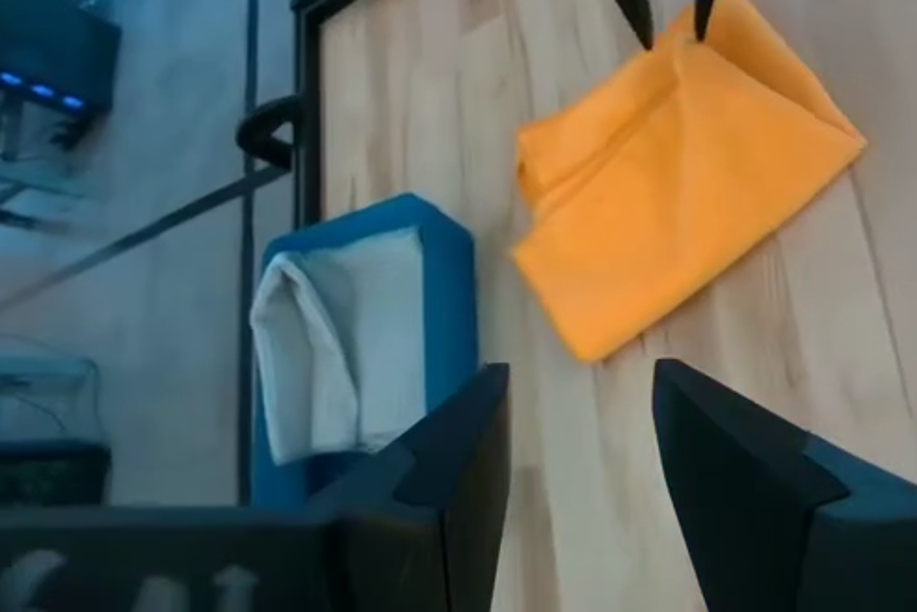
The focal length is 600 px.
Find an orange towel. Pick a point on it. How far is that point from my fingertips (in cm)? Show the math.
Where the fingertips would meet: at (578, 388), depth ≈ 11.0 cm
Orange towel: at (685, 177), depth ≈ 37.0 cm
Forward = object depth − fingertip depth = 37.0 − 11.0 = 26.0 cm
Right of the fingertips ≈ 9.0 cm
Down from the fingertips ≈ -8.4 cm
Total distance = √(forward² + right² + down²) = √(26.0² + 9.0² + (-8.4)²) = 28.8 cm
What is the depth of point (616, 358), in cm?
39.7
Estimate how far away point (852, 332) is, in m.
0.325
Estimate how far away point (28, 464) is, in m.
2.189
